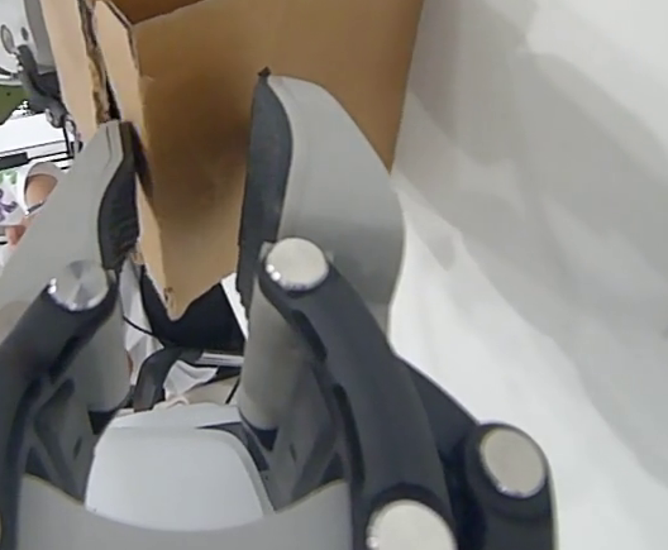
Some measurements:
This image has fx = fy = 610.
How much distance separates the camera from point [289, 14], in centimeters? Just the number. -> 10.8
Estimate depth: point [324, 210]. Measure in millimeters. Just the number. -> 94
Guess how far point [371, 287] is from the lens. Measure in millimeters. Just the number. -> 96
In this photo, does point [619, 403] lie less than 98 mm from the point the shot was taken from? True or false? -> False
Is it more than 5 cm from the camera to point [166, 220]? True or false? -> True
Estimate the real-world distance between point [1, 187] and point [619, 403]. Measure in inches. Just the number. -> 41.6
